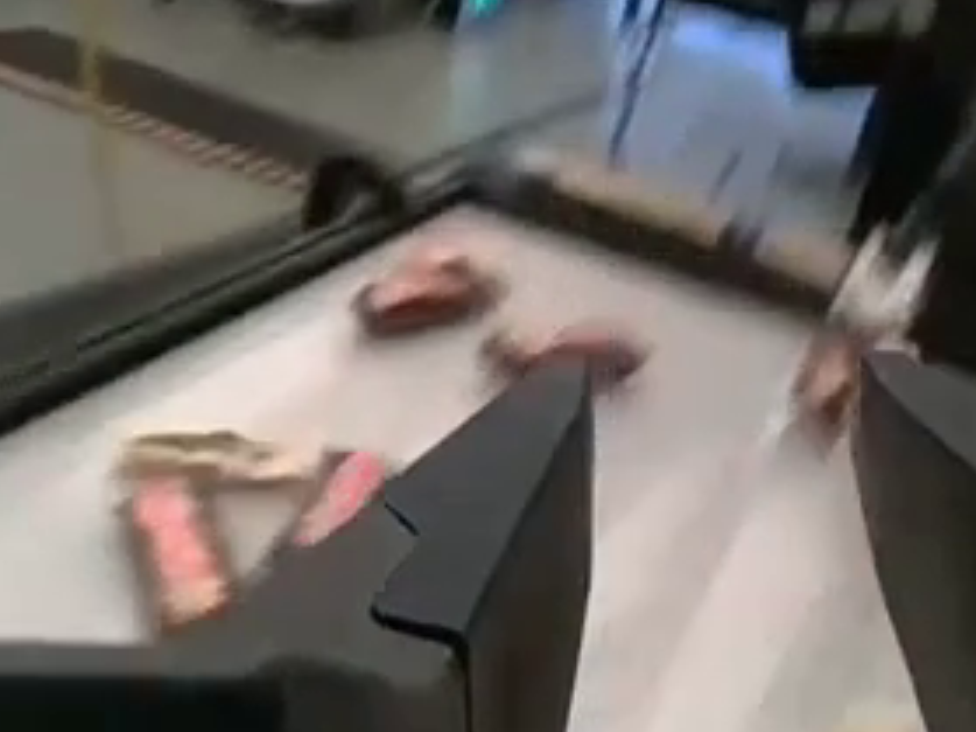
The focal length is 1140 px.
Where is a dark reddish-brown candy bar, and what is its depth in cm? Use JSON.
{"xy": [603, 337], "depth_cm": 62.9}
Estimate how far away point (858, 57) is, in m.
0.418
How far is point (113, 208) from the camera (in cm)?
278.0
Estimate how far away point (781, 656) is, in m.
0.448
